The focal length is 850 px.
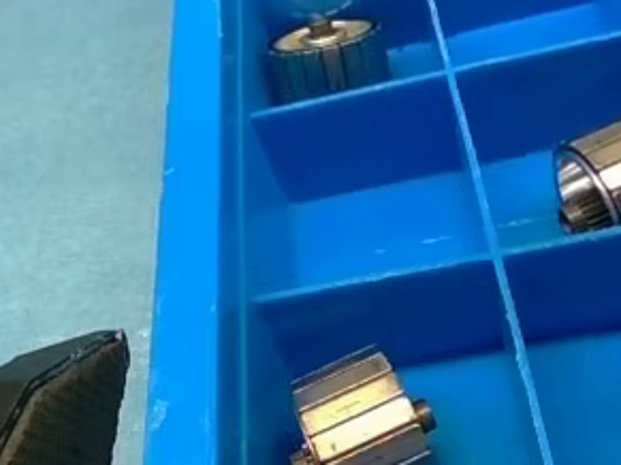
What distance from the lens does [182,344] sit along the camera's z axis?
0.465 ft

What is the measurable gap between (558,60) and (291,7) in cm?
8.1

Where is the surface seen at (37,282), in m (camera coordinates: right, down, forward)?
(-0.083, 0.015, 0.255)

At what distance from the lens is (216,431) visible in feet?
0.430

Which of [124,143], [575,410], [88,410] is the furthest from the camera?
[124,143]

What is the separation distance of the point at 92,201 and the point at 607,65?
0.527 feet

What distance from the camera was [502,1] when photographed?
0.250 m

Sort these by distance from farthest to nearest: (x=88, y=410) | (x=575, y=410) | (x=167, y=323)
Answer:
(x=575, y=410), (x=167, y=323), (x=88, y=410)

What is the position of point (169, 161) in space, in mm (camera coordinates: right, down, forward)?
(-28, -14, 170)

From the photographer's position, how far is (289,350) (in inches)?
7.20

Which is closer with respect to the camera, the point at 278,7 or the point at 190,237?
the point at 190,237

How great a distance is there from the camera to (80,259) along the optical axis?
0.258 meters

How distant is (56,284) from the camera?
25.3cm

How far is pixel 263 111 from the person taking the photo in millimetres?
209

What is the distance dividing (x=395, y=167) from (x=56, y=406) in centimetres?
15.5

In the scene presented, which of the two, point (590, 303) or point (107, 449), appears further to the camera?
point (590, 303)

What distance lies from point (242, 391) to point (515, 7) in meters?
0.158

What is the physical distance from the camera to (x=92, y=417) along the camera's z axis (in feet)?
0.301

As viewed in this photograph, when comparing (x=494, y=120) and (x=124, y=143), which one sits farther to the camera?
(x=124, y=143)

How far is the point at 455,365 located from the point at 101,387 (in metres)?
0.114

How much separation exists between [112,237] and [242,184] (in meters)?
0.088

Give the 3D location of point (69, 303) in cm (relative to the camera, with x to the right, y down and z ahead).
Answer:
(-7.1, 2.1, 24.9)

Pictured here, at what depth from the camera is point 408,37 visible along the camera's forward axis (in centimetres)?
25.6
